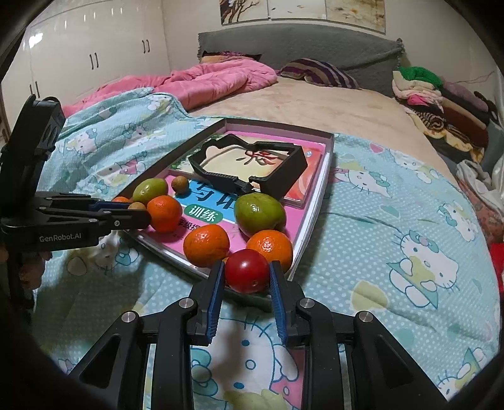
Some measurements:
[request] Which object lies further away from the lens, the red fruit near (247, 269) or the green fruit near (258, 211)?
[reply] The green fruit.
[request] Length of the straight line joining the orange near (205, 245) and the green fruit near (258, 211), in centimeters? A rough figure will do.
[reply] 5 centimeters.
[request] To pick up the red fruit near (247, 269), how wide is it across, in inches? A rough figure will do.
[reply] 1 inch.
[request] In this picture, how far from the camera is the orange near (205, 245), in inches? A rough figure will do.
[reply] 6 inches.
